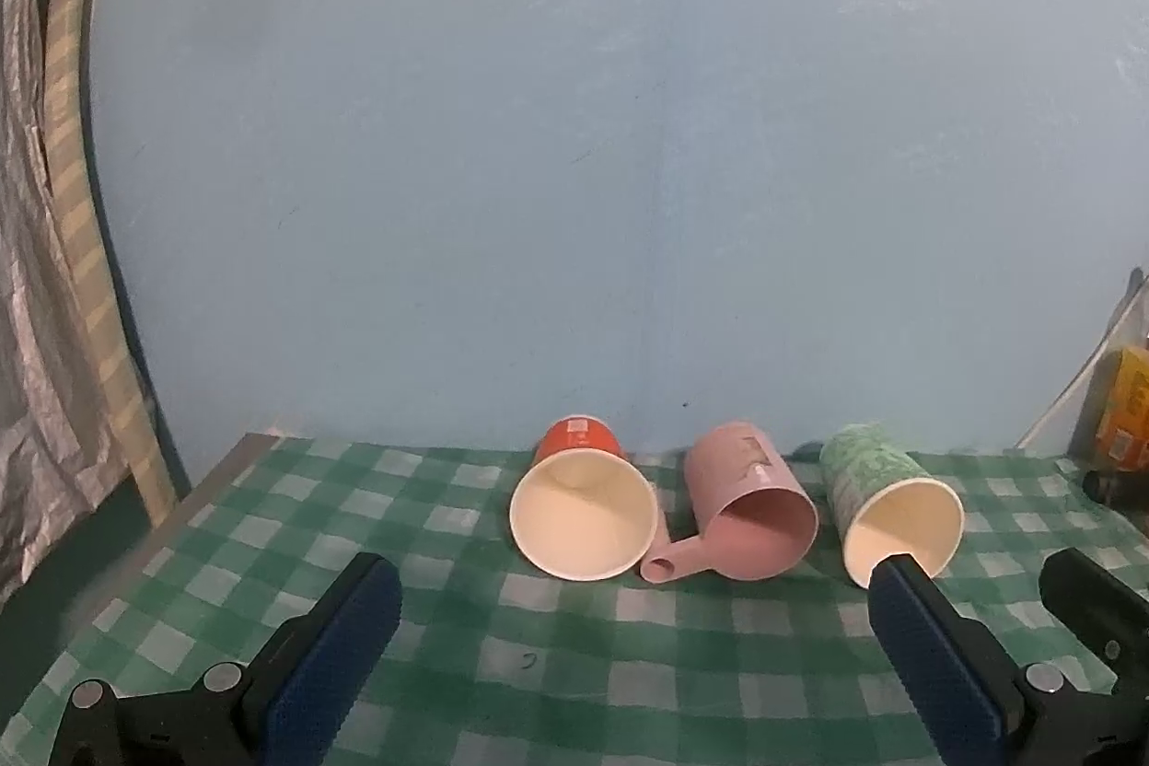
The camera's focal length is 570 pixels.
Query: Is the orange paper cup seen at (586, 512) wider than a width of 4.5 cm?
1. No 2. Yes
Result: 2.
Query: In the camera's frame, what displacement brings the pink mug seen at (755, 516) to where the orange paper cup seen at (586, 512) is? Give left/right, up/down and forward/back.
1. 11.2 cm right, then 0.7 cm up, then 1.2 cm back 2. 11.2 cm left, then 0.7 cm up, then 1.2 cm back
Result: 2.
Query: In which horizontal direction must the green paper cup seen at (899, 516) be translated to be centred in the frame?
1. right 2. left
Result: 2.
